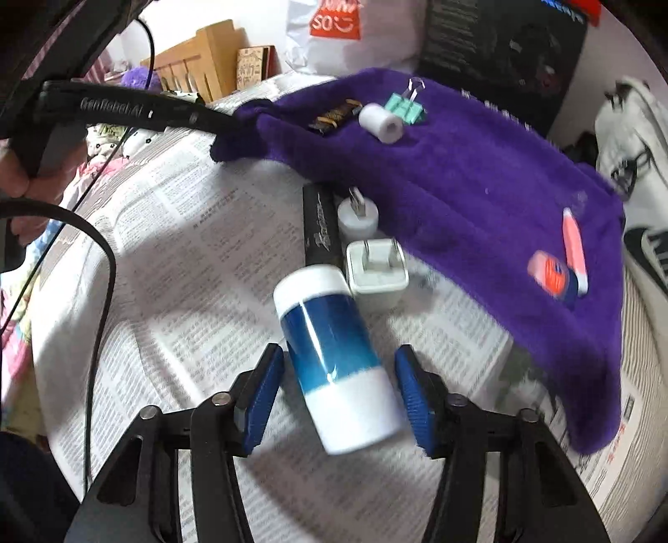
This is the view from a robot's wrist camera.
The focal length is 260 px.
Of the blue-and-white bottle at (334, 359) and the surface at (198, 409), which one is farther from the camera?
Answer: The farther one is the blue-and-white bottle at (334, 359).
The white charger at (375, 272) is how far from the camera (centimetres)?
Answer: 11.5 cm.
For this photo, is the surface at (506, 281) or the surface at (532, 255) closer to the camera?
Answer: The nearer one is the surface at (506, 281).
Which one is less deep in the scene, the surface at (293, 199) or the surface at (420, 337)?
Answer: The nearer one is the surface at (420, 337).
Say the depth of the surface at (370, 492). (Unit: centimetres)
Answer: That's 9.0 cm.
How far off is the surface at (250, 223) from whoever took this picture (centimetres)?
Answer: 16.7 cm or so.
What's the spatial distance between the white charger at (375, 272) and the blue-and-white bottle at (334, 359) (centimetres)?
Answer: approx 4.5 cm
How far from the surface at (532, 255) is the surface at (250, 223) (centimetres)?
Answer: Approximately 20.3 cm.
